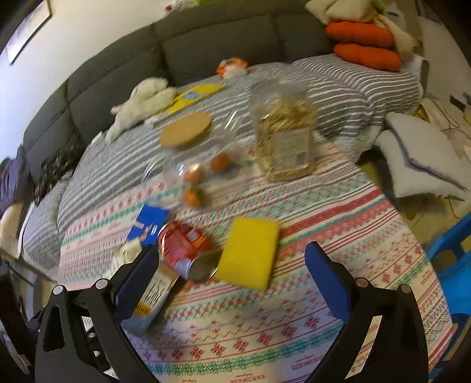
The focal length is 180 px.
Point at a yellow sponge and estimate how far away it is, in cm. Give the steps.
Position in the image: (250, 250)
Opposite edges: (224, 245), (275, 258)
Size in pixels = √((275 − 224)² + (258 − 245)²) = 53 px
Physical size ≈ 6.2 cm
Distance = focal length × physical size / size in pixels = 180 × 6.2 / 53 = 21.1 cm
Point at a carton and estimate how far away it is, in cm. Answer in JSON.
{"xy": [153, 298], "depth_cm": 18.9}
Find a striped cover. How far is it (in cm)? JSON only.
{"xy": [338, 88], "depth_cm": 39.8}
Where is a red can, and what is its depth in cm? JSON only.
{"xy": [185, 250], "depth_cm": 22.4}
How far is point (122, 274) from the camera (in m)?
0.074
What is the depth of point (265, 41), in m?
0.631
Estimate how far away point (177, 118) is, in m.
0.414
